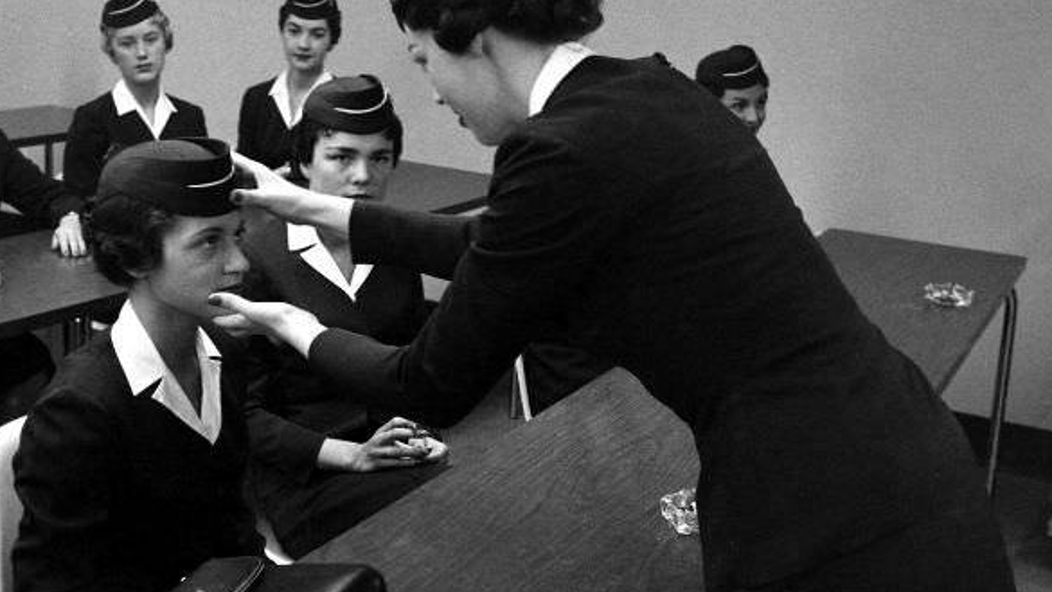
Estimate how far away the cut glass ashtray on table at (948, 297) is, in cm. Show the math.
Endpoints: (922, 294), (975, 297)
Physical span ≈ 12.7 cm
Apparent span = √((975 − 922)² + (297 − 294)²) = 53 px
Focal length ≈ 1440 px
Distance = focal length × physical span / apparent span = 1440 × 12.7 / 53 = 345.1 cm
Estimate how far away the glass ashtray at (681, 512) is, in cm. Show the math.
Endpoints: (684, 487), (684, 536)
Physical span ≈ 6.6 cm
Apparent span = 536 − 487 = 49 px
Distance = focal length × physical span / apparent span = 1440 × 6.6 / 49 = 194.0 cm
